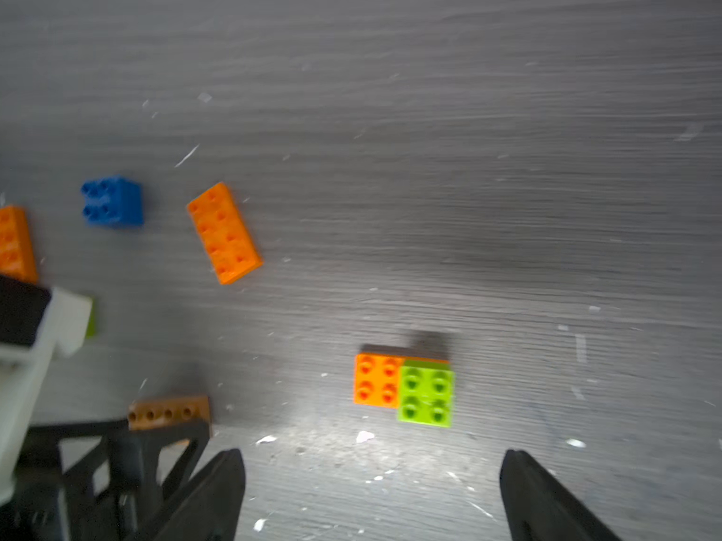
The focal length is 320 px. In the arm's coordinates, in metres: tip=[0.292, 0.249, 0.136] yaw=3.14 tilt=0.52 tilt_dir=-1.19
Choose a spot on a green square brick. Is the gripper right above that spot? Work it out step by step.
Green square brick: pixel (427, 378)
Spot straight below the gripper: (417, 380)
Error right in the image ≈ 0.006 m
Error up in the image ≈ 0.001 m
Image right, in the arm's axes = (cos(yaw), sin(yaw)) = (cos(3.14), sin(3.14)) = (-1.000, 0.002)
Image up, in the arm's axes = (-sin(yaw), cos(yaw)) = (-0.002, -1.000)
Move = error right × image right + error up × image up = 0.006 × (-1.000, 0.002) + 0.001 × (-0.002, -1.000) = (-0.006, -0.001) m
Target = tip + move = (0.292, 0.249) + (-0.006, -0.001) = (0.286, 0.248) m
Distance to move = √((-0.006)² + (-0.001)²) = 0.006 m
Lined up (within 0.02 m)? 0.006 < 0.02, so yes
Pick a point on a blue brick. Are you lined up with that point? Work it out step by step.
Blue brick: pixel (113, 207)
Spot straight below the gripper: (417, 380)
Error right in the image ≈ -0.230 m
Error up in the image ≈ 0.106 m
Image right, in the arm's axes = (cos(yaw), sin(yaw)) = (cos(3.14), sin(3.14)) = (-1.000, 0.002)
Image up, in the arm's axes = (-sin(yaw), cos(yaw)) = (-0.002, -1.000)
Move = error right × image right + error up × image up = -0.230 × (-1.000, 0.002) + 0.106 × (-0.002, -1.000) = (0.230, -0.106) m
Target = tip + move = (0.292, 0.249) + (0.230, -0.106) = (0.522, 0.143) m
Distance to move = √(0.230² + (-0.106)²) = 0.253 m
Lined up (within 0.02 m)? 0.253 ≥ 0.02, so no
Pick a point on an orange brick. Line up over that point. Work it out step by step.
Orange brick: pixel (223, 232)
Spot straight below the gripper: (417, 380)
Error right in the image ≈ -0.143 m
Error up in the image ≈ 0.088 m
Image right, in the arm's axes = (cos(yaw), sin(yaw)) = (cos(3.14), sin(3.14)) = (-1.000, 0.002)
Image up, in the arm's axes = (-sin(yaw), cos(yaw)) = (-0.002, -1.000)
Move = error right × image right + error up × image up = -0.143 × (-1.000, 0.002) + 0.088 × (-0.002, -1.000) = (0.143, -0.088) m
Target = tip + move = (0.292, 0.249) + (0.143, -0.088) = (0.435, 0.161) m
Distance to move = √(0.143² + (-0.088)²) = 0.168 m
Lined up already (within 0.02 m)? 0.168 ≥ 0.02, so no
